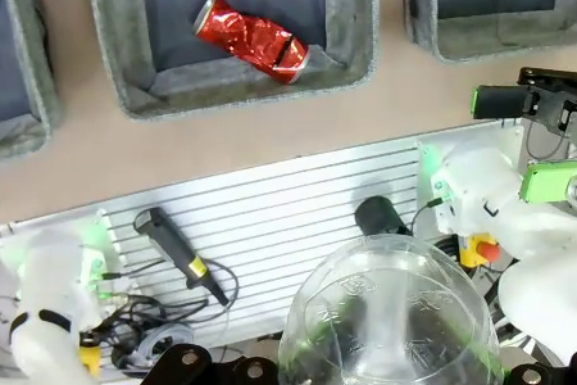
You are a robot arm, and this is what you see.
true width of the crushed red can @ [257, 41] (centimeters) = 4.8
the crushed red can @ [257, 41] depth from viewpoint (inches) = 18.3
